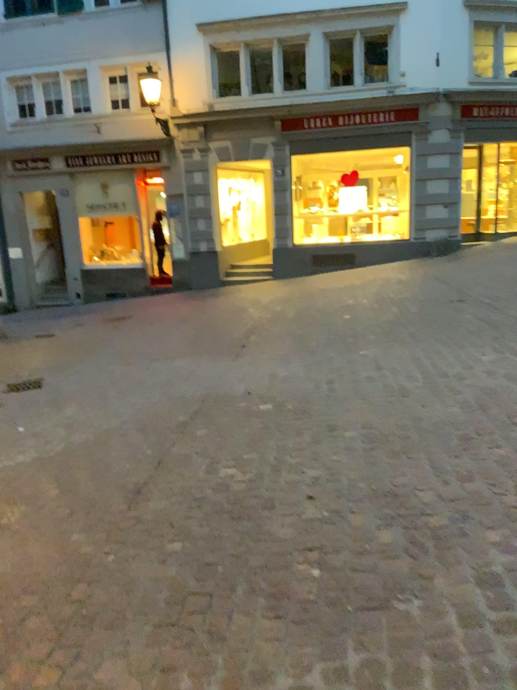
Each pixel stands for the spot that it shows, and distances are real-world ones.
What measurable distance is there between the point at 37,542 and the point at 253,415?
5.94 ft

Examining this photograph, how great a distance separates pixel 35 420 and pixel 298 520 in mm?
3089

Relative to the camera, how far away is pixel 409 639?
5.73 ft

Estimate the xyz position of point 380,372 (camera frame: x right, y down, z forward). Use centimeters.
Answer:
(101, 29, 477)

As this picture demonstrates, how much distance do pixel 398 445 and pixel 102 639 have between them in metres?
1.88

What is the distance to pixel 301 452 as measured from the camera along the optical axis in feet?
11.0

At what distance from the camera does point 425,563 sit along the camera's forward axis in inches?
82.5

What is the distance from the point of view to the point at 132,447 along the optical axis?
3.93 metres

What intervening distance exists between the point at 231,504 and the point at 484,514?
1171 mm

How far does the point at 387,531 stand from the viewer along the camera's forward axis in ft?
7.74

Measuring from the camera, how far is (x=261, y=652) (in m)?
1.81

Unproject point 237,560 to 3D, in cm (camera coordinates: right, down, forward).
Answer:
(-8, 91, 234)

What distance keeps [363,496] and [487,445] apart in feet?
2.69

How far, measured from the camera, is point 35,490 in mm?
3438

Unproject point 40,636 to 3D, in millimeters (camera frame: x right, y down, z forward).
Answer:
(-779, 1072, 2066)

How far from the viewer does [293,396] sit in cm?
454

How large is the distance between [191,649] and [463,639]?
850mm

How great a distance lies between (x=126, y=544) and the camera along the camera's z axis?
2.63 meters
